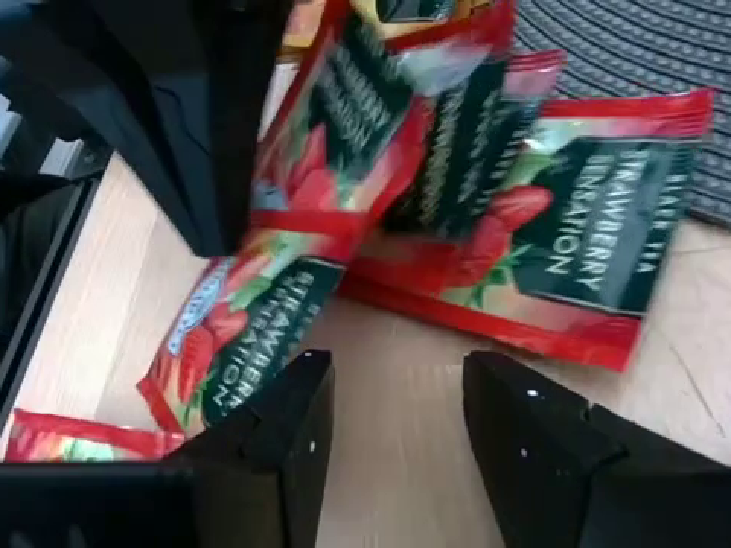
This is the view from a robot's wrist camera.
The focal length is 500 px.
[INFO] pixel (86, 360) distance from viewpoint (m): 0.17
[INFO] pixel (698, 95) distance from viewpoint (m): 0.11
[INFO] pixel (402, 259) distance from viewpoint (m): 0.13
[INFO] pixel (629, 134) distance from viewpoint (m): 0.12
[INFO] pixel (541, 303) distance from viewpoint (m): 0.11
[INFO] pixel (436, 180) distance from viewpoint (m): 0.12
